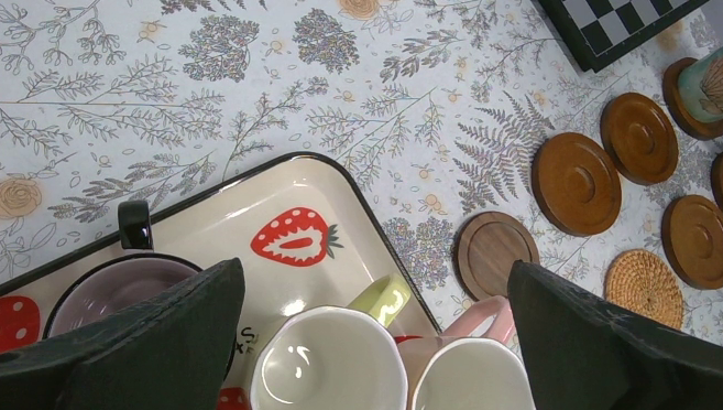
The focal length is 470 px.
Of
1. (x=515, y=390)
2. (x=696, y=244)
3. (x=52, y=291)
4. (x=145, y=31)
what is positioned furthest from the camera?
(x=696, y=244)

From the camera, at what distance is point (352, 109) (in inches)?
16.43

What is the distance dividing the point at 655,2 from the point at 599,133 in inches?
8.36

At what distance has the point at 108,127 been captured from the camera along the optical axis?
0.346 meters

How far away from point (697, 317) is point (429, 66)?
1.317 ft

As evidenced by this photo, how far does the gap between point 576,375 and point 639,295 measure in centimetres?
44.9

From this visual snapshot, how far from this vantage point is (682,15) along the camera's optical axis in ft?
1.948

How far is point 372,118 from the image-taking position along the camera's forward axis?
16.60 inches

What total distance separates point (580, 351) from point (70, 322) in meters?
0.244

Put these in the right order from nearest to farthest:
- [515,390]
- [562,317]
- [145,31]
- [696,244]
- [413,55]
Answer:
[562,317]
[515,390]
[145,31]
[413,55]
[696,244]

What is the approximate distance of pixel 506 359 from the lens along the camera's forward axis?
278mm

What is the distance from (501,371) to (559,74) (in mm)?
366

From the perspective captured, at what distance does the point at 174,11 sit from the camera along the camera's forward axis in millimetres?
385

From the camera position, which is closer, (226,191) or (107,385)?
(107,385)

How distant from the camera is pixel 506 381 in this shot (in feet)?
0.926

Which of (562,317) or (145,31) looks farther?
(145,31)

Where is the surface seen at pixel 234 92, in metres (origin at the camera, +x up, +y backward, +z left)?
(0.090, -0.385, 0.101)

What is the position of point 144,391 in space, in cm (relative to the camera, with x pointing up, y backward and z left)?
(-3.4, -8.7, 3.9)

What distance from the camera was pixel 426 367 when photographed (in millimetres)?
258

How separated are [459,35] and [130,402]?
18.49 inches

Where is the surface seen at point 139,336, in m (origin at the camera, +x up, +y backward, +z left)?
(-0.024, -0.086, 0.040)

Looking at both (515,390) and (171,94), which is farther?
(171,94)

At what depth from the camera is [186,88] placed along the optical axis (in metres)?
0.373
